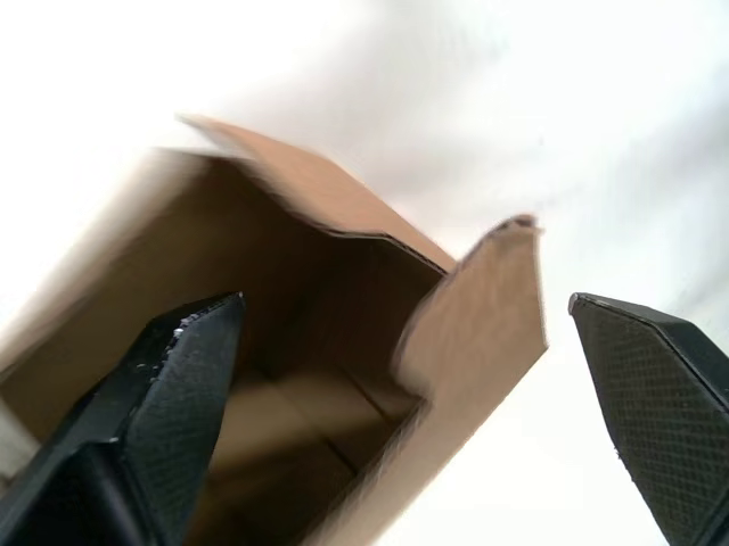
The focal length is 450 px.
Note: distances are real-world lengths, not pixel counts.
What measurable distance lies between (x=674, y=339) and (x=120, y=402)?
81 mm

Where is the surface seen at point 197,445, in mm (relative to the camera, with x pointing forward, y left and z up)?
(72, 28, -29)

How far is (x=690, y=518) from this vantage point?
0.063 m

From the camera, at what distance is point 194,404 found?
0.071 metres

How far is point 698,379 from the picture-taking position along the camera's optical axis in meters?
0.061

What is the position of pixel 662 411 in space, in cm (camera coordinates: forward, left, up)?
(6.8, -4.6, -2.2)

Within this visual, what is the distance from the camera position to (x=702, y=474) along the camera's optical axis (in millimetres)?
60

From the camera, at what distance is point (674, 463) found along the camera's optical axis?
6.5cm

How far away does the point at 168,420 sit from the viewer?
6.5 centimetres

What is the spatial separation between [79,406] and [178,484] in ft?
0.064

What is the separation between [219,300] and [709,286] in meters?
0.229

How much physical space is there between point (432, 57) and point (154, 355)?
19.1cm

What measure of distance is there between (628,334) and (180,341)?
0.076 meters

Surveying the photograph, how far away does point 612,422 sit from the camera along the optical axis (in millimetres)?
83

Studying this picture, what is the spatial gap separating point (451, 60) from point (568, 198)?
3.35 inches

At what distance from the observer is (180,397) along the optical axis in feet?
0.220

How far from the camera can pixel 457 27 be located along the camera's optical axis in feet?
0.682

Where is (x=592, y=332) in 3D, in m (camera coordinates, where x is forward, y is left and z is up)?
(0.090, -0.047, -0.013)
